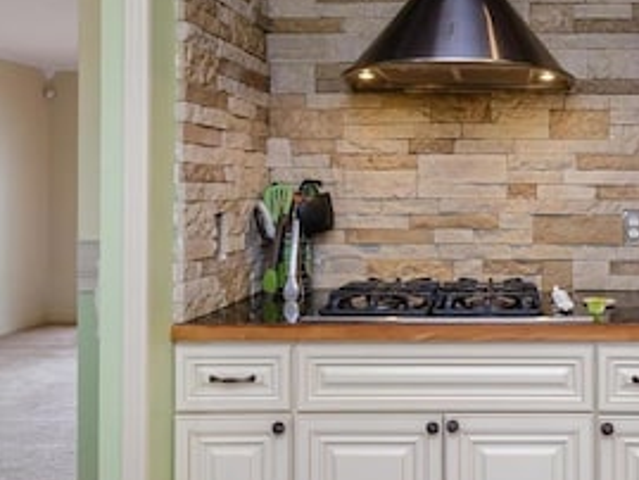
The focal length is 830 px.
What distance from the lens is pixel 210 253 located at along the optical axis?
2505mm

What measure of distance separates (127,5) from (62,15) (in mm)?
4669

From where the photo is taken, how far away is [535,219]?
2.79 meters

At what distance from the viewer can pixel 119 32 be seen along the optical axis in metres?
2.15

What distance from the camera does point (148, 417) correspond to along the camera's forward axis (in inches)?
87.4

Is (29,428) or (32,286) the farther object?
(32,286)

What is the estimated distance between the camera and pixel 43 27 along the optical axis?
6945 millimetres

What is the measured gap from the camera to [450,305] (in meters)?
2.32

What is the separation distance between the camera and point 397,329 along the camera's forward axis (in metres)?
2.20

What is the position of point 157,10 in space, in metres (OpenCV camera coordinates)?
(-0.39, -0.58, 2.19)

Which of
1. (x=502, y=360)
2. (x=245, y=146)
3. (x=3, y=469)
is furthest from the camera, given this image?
(x=3, y=469)

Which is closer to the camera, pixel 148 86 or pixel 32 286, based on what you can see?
pixel 148 86

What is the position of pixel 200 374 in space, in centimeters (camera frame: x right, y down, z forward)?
(-29, 34, 230)

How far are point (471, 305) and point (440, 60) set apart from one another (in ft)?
2.36

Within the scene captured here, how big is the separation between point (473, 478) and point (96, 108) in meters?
2.04

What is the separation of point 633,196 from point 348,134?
1.01 m

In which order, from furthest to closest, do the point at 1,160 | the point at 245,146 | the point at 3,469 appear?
the point at 1,160 > the point at 3,469 > the point at 245,146

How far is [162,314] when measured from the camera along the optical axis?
7.43 ft

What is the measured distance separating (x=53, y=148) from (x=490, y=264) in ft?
24.2

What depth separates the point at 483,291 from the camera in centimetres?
246

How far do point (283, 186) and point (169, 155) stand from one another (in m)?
0.65

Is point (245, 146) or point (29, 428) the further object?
point (29, 428)

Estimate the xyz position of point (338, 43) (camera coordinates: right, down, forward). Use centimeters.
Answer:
(7, -68, 290)
